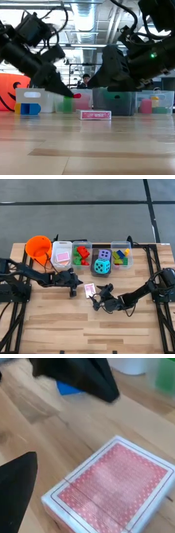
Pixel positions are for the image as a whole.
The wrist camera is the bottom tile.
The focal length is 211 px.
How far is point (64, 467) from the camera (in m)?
0.197
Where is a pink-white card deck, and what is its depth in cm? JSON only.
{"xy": [110, 486], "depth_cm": 15.8}
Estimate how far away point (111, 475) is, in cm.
16.7
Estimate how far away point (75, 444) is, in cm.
22.1
